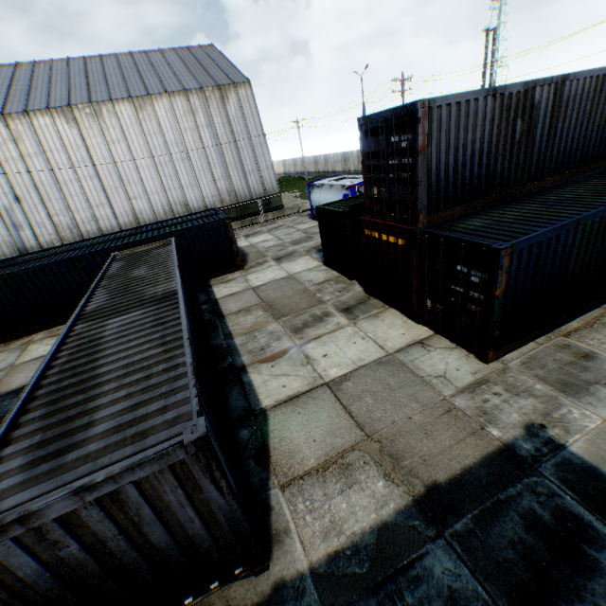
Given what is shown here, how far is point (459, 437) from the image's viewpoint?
5934 millimetres

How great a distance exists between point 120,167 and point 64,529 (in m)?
28.5

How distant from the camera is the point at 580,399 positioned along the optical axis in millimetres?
6199

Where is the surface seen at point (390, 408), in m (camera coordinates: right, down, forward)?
(1.98, 2.39, 6.86)

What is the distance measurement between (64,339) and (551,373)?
10.6 meters

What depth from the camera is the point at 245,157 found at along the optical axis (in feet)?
91.6

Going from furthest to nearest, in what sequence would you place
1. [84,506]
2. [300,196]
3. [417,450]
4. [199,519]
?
[300,196] → [417,450] → [199,519] → [84,506]

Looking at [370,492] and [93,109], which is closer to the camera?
[370,492]

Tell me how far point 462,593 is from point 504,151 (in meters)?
10.0

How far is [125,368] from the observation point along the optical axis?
4922 millimetres

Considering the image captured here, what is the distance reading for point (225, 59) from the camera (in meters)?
31.0

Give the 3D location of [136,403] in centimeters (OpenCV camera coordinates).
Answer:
(-225, 137, 411)

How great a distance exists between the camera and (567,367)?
6.96 metres

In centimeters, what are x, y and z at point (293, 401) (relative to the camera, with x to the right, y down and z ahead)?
(-25, 247, 758)

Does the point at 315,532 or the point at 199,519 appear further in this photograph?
the point at 315,532

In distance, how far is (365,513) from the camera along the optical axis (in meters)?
5.05

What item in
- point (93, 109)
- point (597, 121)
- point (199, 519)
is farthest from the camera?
point (93, 109)

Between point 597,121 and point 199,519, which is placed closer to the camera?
point 199,519

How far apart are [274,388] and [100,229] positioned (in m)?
24.6

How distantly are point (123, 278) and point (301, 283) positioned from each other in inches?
281

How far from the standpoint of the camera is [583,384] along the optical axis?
21.3ft

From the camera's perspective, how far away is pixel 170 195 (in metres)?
26.3

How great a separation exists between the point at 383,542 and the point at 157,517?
338cm
